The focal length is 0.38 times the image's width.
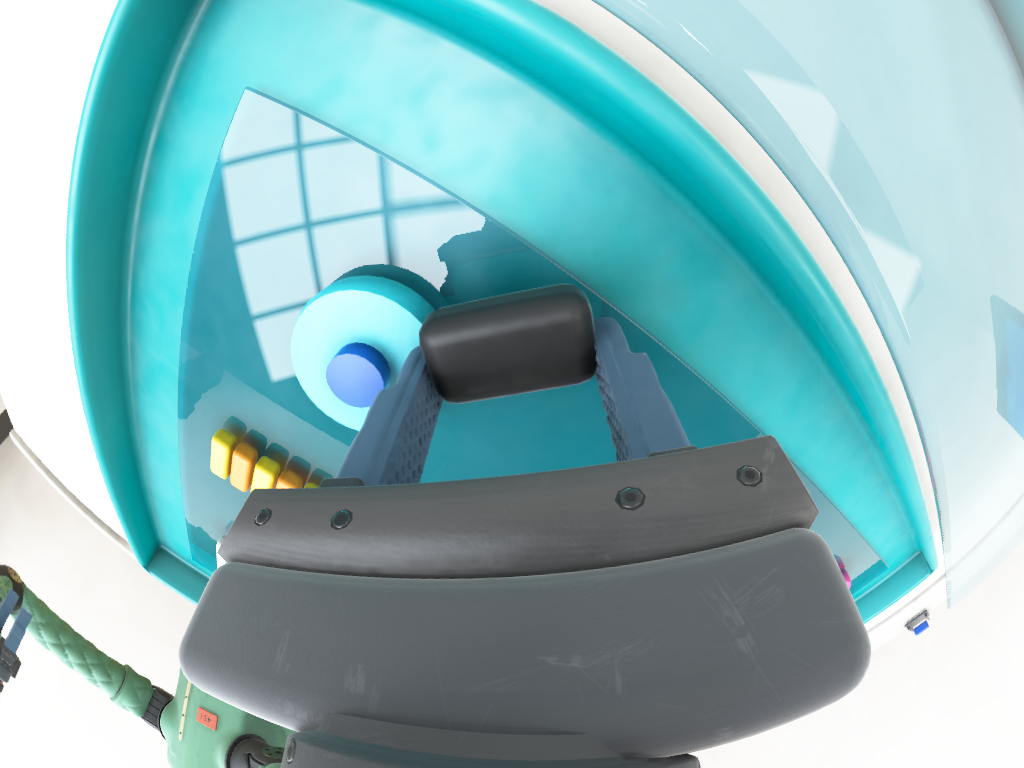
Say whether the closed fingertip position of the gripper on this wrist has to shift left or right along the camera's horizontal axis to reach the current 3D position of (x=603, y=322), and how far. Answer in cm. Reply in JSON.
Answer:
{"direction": "right", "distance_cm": 3.2}

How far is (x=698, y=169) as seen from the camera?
3.78 inches

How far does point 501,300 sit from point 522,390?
0.104ft

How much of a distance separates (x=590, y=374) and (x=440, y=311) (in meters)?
0.056

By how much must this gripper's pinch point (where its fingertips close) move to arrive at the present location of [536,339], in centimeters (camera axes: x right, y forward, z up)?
(0.7, -2.8, 0.2)

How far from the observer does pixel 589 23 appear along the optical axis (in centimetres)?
10.8

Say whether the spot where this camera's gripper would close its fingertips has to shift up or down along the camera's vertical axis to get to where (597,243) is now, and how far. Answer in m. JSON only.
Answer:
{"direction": "up", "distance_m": 0.046}

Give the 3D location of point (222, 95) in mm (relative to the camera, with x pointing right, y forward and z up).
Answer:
(-135, 113, 135)

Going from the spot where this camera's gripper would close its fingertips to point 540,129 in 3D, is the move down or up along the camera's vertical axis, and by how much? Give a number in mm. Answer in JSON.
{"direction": "up", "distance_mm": 86}

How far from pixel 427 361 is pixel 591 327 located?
5.6 centimetres

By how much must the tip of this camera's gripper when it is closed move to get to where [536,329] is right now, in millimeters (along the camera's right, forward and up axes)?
(7, -30, 5)

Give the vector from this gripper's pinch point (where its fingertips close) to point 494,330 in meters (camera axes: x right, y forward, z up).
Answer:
(-0.007, -0.029, 0.005)

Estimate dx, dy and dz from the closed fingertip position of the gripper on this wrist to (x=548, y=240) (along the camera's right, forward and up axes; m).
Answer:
(0.014, 0.002, 0.047)

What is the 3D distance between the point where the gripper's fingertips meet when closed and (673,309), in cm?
7.7

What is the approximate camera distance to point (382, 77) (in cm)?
11.7

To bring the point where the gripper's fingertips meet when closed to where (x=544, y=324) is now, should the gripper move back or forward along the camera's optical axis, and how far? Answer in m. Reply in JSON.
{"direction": "back", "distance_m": 0.031}

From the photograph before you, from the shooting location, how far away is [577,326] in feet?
0.399

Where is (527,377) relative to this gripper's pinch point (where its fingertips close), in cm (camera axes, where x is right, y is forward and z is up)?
(0.4, -2.0, -1.0)

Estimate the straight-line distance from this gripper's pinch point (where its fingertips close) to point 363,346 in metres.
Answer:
0.062

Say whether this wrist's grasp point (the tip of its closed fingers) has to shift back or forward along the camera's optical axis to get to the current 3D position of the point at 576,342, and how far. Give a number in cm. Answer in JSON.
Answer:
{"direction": "back", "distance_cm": 2.8}
